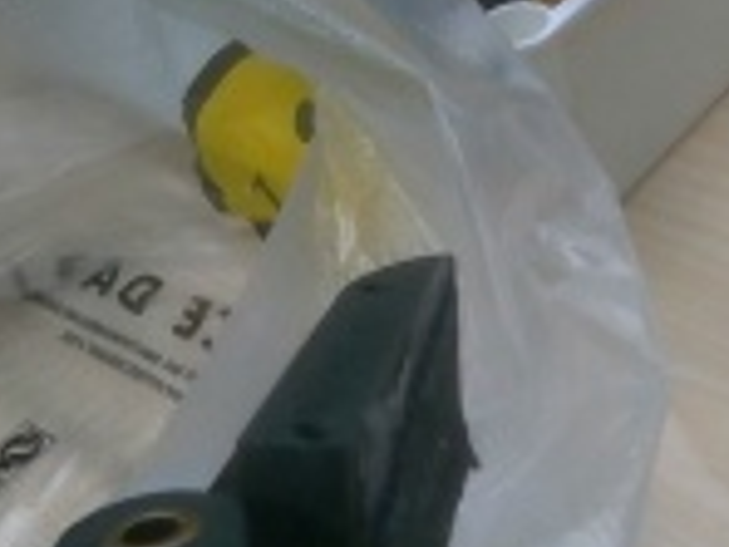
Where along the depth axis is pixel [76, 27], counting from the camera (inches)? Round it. 12 in.
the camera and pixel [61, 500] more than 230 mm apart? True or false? True.
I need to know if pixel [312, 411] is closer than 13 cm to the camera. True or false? True.
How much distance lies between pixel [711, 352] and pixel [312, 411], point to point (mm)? 208 mm.
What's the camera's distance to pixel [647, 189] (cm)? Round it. 31 cm.
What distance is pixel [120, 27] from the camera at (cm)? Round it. 31 cm.
